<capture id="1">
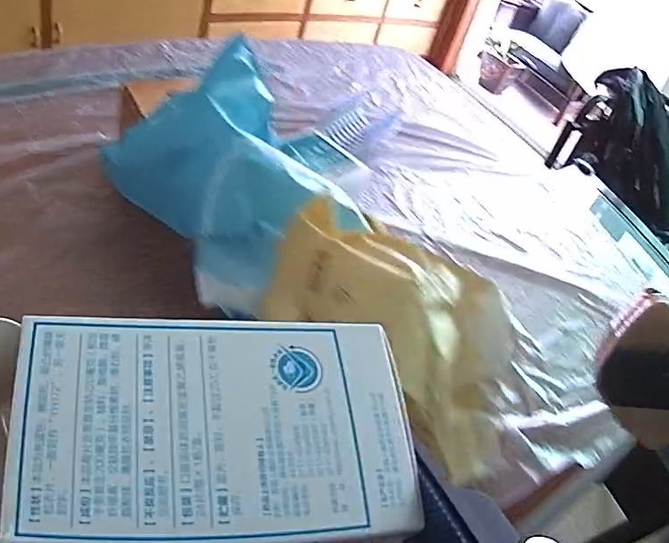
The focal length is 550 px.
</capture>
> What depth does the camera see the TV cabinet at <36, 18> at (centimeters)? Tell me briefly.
The TV cabinet at <36, 18> sits 135.5 cm from the camera.
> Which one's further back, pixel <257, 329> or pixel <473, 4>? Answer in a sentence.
Given pixel <257, 329> and pixel <473, 4>, the farther one from the lens is pixel <473, 4>.
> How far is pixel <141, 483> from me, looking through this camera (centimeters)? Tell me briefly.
Measured from the camera, pixel <141, 483> is 7.8 cm away.
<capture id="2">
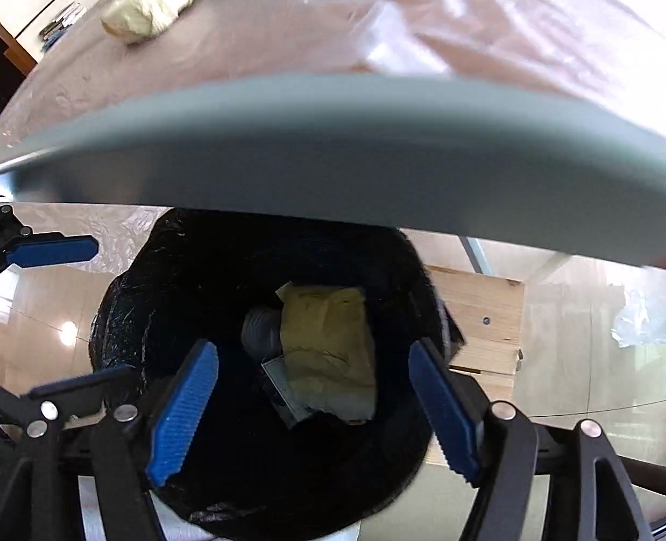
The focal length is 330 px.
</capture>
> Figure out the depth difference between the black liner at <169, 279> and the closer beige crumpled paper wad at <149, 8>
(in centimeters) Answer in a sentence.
Subtracting the depth of the beige crumpled paper wad at <149, 8> from that of the black liner at <169, 279> gives 14.2 cm.
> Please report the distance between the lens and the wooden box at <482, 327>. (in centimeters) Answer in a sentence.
Along the camera's viewing axis, the wooden box at <482, 327> is 38.0 cm out.
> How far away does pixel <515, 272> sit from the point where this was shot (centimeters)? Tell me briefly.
The distance between the lens and pixel <515, 272> is 83.0 cm.
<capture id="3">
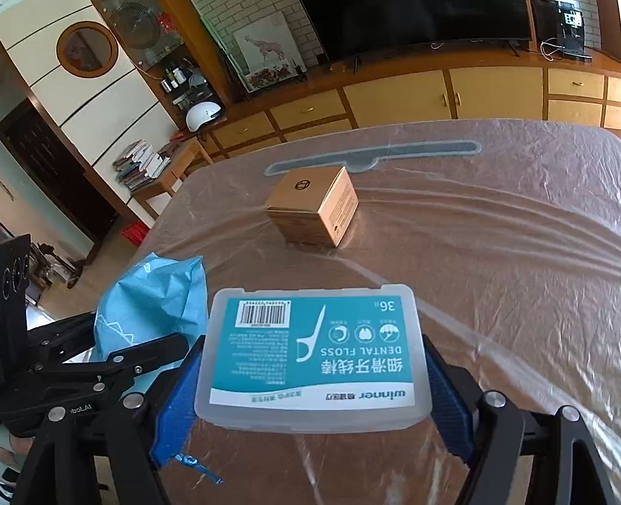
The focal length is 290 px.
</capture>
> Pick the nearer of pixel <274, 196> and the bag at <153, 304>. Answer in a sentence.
Weighing pixel <274, 196> against the bag at <153, 304> for camera distance, the nearer is the bag at <153, 304>.
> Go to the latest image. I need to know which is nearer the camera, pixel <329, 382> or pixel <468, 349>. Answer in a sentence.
Of the two, pixel <329, 382> and pixel <468, 349>, the one nearest the camera is pixel <329, 382>.
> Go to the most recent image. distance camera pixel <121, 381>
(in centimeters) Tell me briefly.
The camera depth at pixel <121, 381> is 12.2 cm.
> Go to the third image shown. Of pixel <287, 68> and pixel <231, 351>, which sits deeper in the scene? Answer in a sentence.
In terms of distance to the camera, between pixel <287, 68> and pixel <231, 351> the larger belongs to pixel <287, 68>.
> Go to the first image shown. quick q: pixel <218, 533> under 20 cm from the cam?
Yes.
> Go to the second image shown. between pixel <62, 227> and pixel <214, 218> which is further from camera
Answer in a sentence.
Given pixel <62, 227> and pixel <214, 218>, the farther one from the lens is pixel <62, 227>.
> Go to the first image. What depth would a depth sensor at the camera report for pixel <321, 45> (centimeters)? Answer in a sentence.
The distance from the camera to pixel <321, 45> comes out to 53.9 cm.
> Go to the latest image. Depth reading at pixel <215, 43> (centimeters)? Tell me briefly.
Pixel <215, 43> sits 166.6 cm from the camera.
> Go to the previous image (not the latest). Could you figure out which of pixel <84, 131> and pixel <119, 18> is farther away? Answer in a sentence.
In terms of distance to the camera, between pixel <84, 131> and pixel <119, 18> the larger belongs to pixel <119, 18>.
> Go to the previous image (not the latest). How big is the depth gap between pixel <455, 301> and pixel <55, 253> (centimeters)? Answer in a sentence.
Pixel <455, 301> is more remote from the camera than pixel <55, 253> by 25.3 cm.
